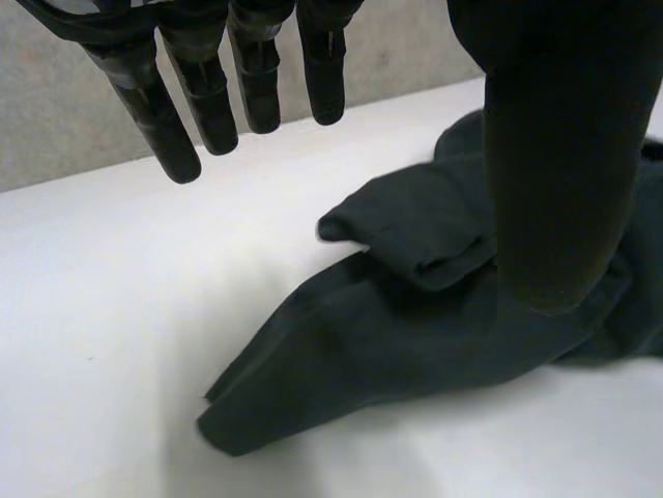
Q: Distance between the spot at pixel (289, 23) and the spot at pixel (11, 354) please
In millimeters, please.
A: Roughly 575mm.
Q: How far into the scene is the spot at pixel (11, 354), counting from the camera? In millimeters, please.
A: Roughly 290mm.
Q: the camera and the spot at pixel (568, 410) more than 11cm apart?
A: Yes.
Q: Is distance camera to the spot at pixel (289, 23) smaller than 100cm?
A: Yes.
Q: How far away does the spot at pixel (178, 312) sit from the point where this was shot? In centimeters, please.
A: Roughly 30.8cm.
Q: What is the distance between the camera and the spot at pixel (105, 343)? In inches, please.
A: Roughly 11.4in.
